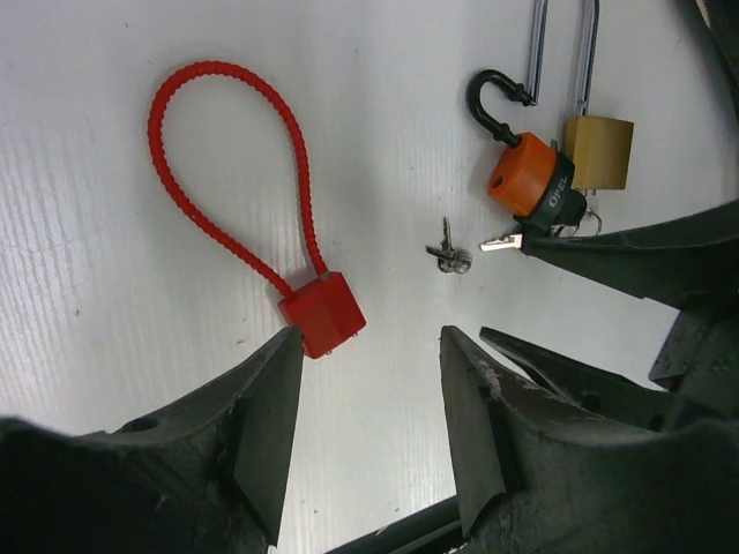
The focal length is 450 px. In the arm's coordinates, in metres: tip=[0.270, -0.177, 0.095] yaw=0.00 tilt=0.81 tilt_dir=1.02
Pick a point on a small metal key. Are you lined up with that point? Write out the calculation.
Small metal key: pixel (455, 260)
Where the gripper would land, going straight down: (295, 288)
Offset right in the picture ≈ 0.100 m
Offset up in the picture ≈ 0.002 m
Picture right, in the arm's axes = (cos(yaw), sin(yaw)) = (cos(0.00), sin(0.00)) = (1.000, 0.000)
Picture up, in the arm's axes = (-sin(yaw), cos(yaw)) = (0.000, 1.000)
Move = offset right × picture right + offset up × picture up = 0.100 × (1.000, 0.000) + 0.002 × (0.000, 1.000) = (0.100, 0.002) m
New position = tip + move = (0.270, -0.177) + (0.100, 0.002) = (0.370, -0.175) m
Length of the move = √(0.100² + 0.002²) = 0.100 m
Lined up (within 0.02 m)? 0.100 ≥ 0.02, so no
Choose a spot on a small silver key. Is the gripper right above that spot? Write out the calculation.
Small silver key: pixel (499, 245)
Where the gripper would land, going straight down: (295, 288)
Offset right in the picture ≈ 0.135 m
Offset up in the picture ≈ 0.008 m
Picture right, in the arm's axes = (cos(yaw), sin(yaw)) = (cos(0.00), sin(0.00)) = (1.000, 0.000)
Picture up, in the arm's axes = (-sin(yaw), cos(yaw)) = (0.000, 1.000)
Move = offset right × picture right + offset up × picture up = 0.135 × (1.000, 0.000) + 0.008 × (0.000, 1.000) = (0.135, 0.008) m
New position = tip + move = (0.270, -0.177) + (0.135, 0.008) = (0.405, -0.169) m
Length of the move = √(0.135² + 0.008²) = 0.135 m
Lined up (within 0.02 m)? 0.135 ≥ 0.02, so no
